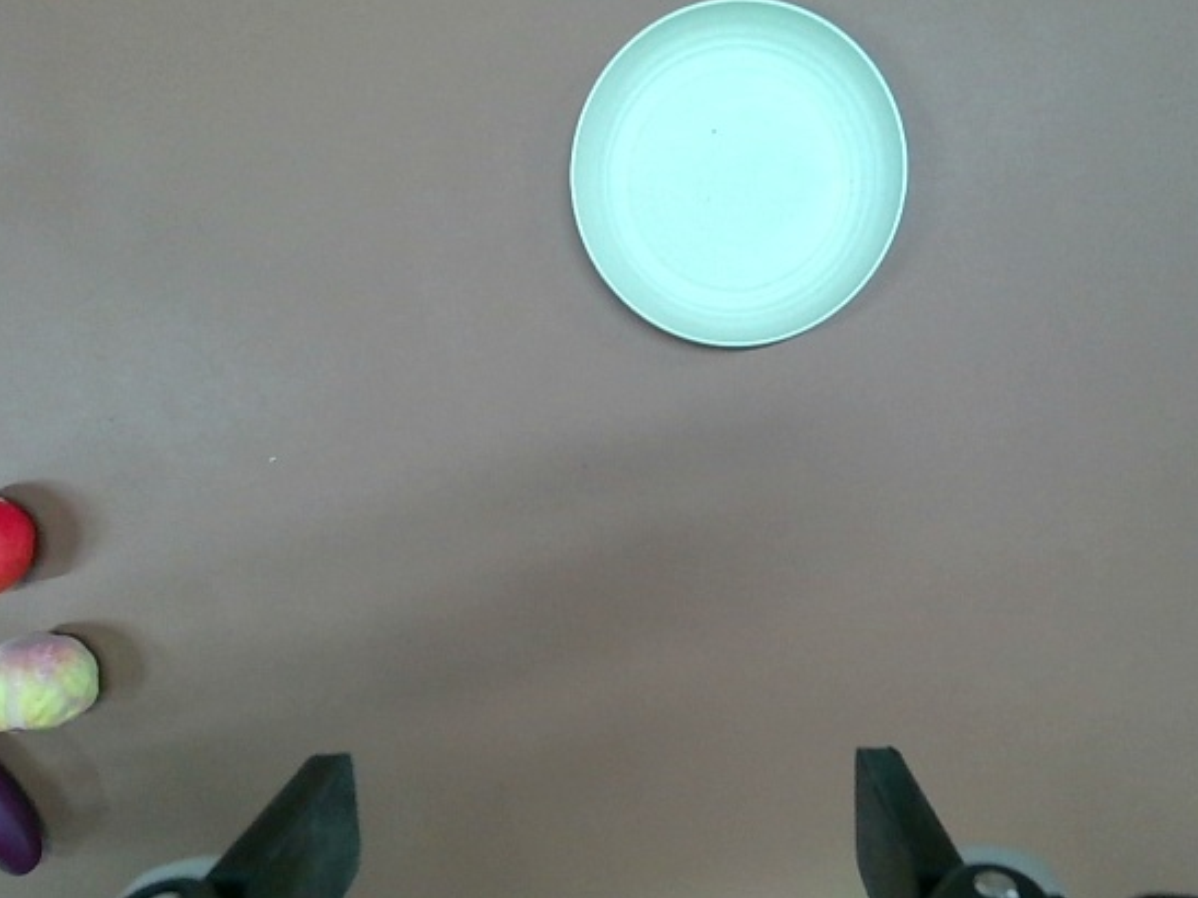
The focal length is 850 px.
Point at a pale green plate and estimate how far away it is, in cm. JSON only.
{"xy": [736, 163], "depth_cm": 57.9}
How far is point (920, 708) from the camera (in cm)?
64.7
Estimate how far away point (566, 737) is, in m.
0.67
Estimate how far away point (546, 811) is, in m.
0.68
